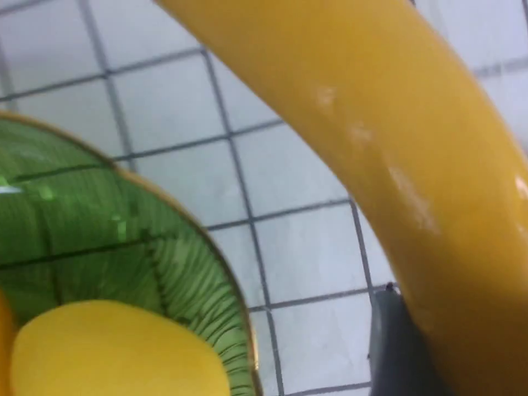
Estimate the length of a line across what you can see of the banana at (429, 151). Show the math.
Actual span ≈ 2.6 cm
Edges: (359, 205), (492, 103)
Apparent span = √((492 - 359)² + (205 - 103)²) = 168 px
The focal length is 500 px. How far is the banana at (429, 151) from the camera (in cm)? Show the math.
Depth = focal length × actual span / apparent span = 500 × 2.6 / 168 = 7.7 cm
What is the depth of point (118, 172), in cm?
21.3
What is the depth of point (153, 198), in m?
0.213
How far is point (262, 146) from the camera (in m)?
0.240
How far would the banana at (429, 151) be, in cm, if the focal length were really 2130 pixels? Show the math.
Depth = focal length × actual span / apparent span = 2130 × 2.6 / 168 = 33.0 cm
